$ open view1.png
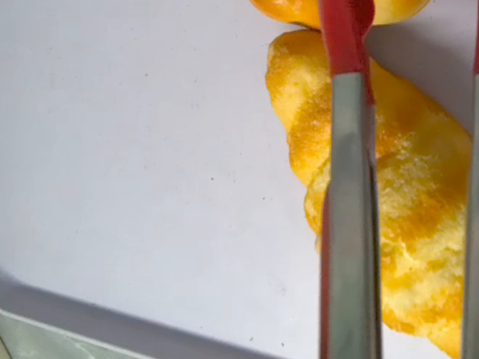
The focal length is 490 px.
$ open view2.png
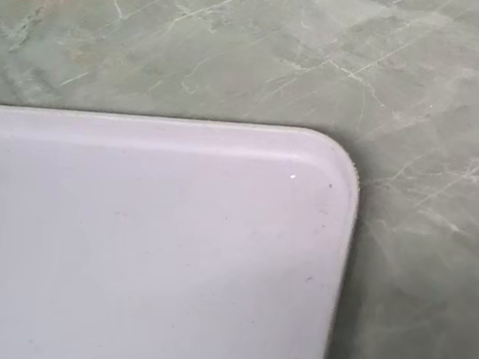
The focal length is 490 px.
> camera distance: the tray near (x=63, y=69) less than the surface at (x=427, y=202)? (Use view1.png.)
No
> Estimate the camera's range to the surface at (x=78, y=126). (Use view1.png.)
27.1 cm
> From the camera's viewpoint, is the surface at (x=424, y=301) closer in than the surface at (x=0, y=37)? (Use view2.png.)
Yes
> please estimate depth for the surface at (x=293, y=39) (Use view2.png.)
27.3 cm
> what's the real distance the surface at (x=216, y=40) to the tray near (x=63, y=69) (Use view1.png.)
8.7 cm
